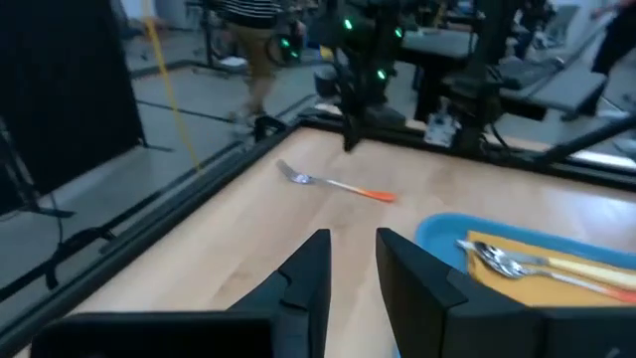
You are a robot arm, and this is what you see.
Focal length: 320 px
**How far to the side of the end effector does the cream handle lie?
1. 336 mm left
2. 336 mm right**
2

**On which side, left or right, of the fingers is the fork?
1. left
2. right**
1

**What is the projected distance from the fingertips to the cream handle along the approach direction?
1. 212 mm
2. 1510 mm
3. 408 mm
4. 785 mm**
1

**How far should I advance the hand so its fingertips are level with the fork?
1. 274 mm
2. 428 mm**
2

